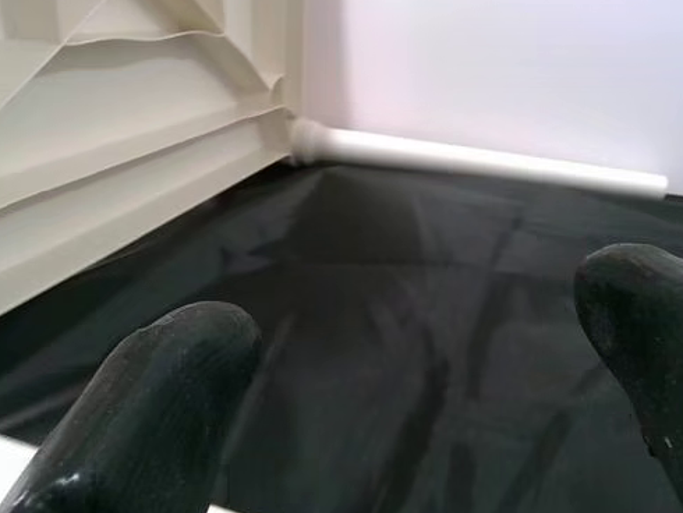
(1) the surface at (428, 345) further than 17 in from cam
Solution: No.
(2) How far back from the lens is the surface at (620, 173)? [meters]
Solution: 0.538 m, roughly.
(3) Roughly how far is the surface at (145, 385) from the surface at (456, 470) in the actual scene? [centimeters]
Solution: My estimate is 14.5 cm.
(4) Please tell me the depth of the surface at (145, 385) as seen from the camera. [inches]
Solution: The camera is 2.7 in from the surface at (145, 385).
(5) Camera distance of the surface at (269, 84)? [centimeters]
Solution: Its depth is about 52.1 cm.
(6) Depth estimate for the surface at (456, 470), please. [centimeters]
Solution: Somewhere near 18.8 cm.
